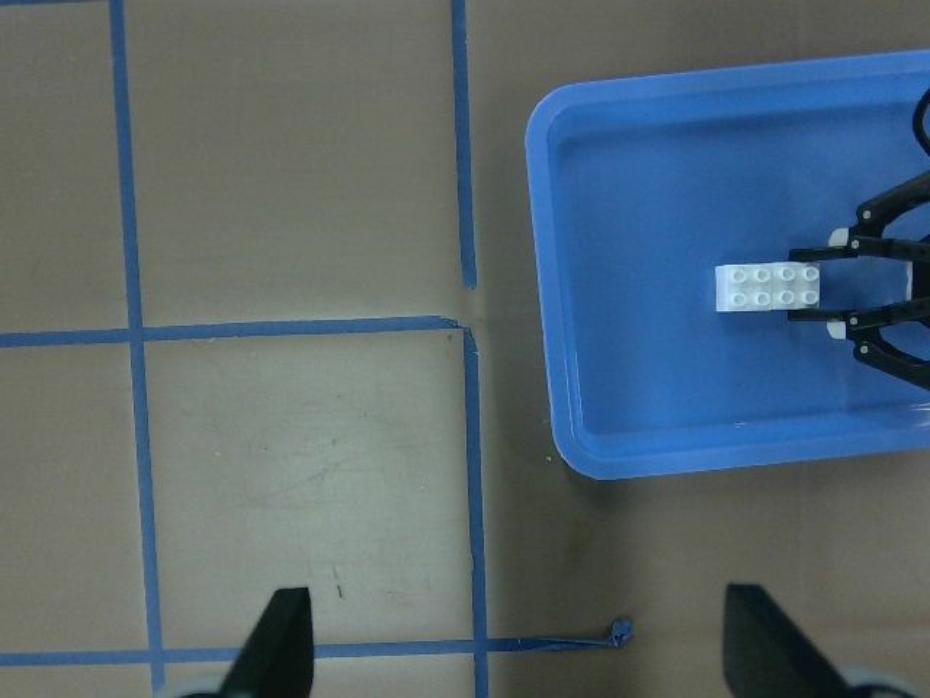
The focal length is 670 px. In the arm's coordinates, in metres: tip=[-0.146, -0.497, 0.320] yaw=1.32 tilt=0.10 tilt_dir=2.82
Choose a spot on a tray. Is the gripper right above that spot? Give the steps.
Tray: pixel (666, 178)
Spot straight below the gripper: (487, 423)
Offset right in the image ≈ 0.130 m
Offset up in the image ≈ 0.173 m
Image right, in the arm's axes = (cos(yaw), sin(yaw)) = (cos(1.32), sin(1.32)) = (0.248, 0.969)
Image up, in the arm's axes = (-sin(yaw), cos(yaw)) = (-0.969, 0.248)
Move = offset right · image right + offset up · image up = 0.130 · (0.248, 0.969) + 0.173 · (-0.969, 0.248) = (-0.135, 0.169) m
Target = tip + move = (-0.146, -0.497) + (-0.135, 0.169) = (-0.281, -0.328) m
Length of the move = √((-0.135)² + 0.169²) = 0.216 m
Lined up (within 0.02 m)? 0.216 ≥ 0.02, so no
